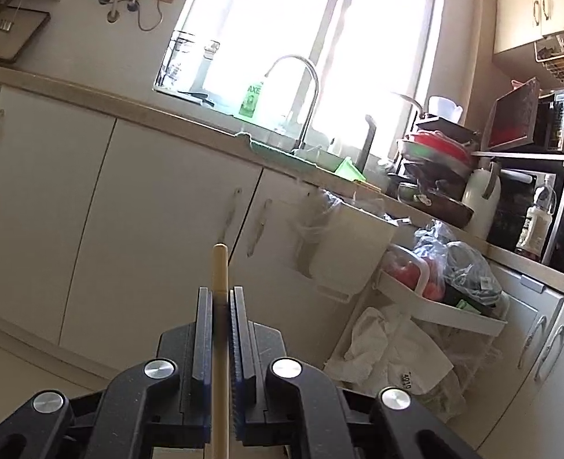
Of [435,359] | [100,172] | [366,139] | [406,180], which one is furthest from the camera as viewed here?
[366,139]

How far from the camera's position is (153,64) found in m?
1.216

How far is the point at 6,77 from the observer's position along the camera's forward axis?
2.172ft

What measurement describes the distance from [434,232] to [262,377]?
2.702ft

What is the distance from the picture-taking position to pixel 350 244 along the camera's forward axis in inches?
29.73

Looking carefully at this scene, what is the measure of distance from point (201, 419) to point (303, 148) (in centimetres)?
125.9

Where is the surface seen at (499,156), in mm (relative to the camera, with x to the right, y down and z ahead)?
(873, -264, 1198)

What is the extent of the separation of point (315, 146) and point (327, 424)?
1.418 m

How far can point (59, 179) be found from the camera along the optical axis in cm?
75.2

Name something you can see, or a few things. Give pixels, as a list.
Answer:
- wooden chopstick (219,353)

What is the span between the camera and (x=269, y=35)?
1356 millimetres

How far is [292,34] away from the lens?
4.512 ft

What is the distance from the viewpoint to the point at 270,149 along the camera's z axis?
0.820 metres

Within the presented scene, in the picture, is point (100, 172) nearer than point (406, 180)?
Yes

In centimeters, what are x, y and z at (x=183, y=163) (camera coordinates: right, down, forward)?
(-22.8, -15.5, 79.8)

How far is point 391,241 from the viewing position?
849 millimetres

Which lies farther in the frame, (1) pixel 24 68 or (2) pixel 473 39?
(2) pixel 473 39

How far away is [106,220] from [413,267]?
721 mm
